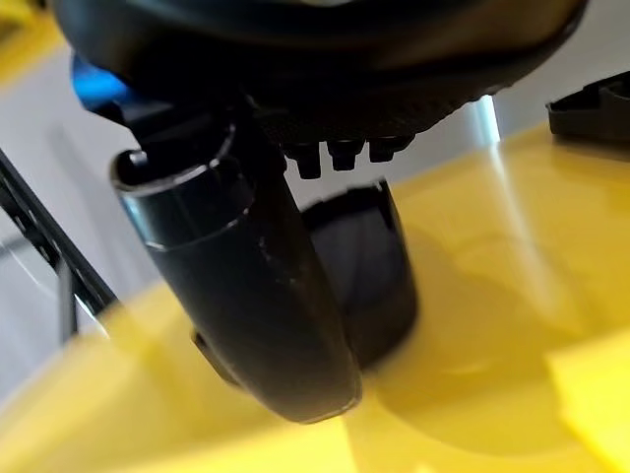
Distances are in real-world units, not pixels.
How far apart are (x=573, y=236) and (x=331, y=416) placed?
7.07 inches

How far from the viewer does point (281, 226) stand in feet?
0.194

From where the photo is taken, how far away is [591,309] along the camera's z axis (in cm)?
12.5

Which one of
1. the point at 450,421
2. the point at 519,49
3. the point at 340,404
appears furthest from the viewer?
the point at 450,421

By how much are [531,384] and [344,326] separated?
83 mm

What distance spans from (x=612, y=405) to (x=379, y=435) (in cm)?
7.6

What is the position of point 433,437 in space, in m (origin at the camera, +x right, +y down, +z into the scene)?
(0.043, 0.069, 0.107)

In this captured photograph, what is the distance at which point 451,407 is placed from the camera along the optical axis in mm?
113

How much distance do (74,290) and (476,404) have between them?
0.700m

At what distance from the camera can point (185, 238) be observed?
0.052 metres

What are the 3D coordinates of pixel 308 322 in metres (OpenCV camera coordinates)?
(-0.001, 0.017, 0.065)

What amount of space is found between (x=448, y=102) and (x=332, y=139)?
0.086 ft

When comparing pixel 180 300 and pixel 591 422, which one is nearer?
pixel 180 300

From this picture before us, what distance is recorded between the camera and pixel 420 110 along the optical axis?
0.205 feet

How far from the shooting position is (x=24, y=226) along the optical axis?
1.801 ft

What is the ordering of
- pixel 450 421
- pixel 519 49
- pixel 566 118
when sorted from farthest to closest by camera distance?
pixel 566 118
pixel 450 421
pixel 519 49

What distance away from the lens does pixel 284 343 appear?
0.210 ft

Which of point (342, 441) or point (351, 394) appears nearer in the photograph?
point (351, 394)

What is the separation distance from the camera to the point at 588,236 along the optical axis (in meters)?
0.167

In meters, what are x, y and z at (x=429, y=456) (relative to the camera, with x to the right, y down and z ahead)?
(0.039, 0.072, 0.102)

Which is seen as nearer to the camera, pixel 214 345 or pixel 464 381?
pixel 214 345

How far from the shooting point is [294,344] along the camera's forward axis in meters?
0.065
